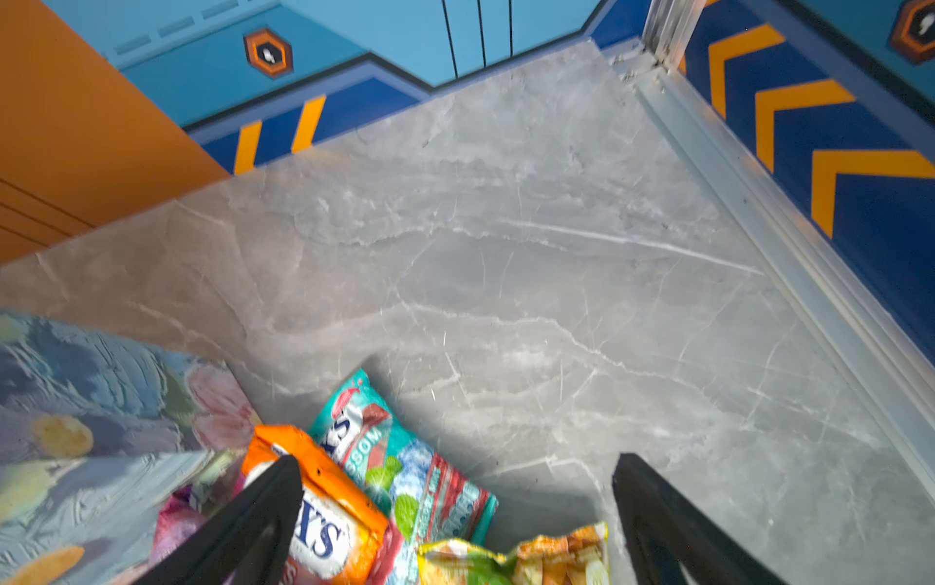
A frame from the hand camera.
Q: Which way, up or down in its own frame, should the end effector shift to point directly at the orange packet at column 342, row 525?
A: down
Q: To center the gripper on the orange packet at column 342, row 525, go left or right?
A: left
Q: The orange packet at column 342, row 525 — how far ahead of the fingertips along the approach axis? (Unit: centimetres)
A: approx. 6.8 cm
